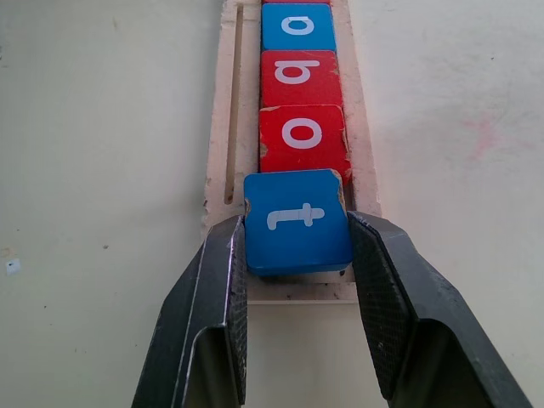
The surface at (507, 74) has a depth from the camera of 14.8 centimeters.
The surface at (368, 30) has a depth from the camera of 15.9 centimeters.
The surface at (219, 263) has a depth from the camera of 7.1 centimeters.
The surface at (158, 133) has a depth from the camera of 13.4 centimeters.
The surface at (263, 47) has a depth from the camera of 13.8 centimeters.
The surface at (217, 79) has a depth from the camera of 13.9 centimeters.
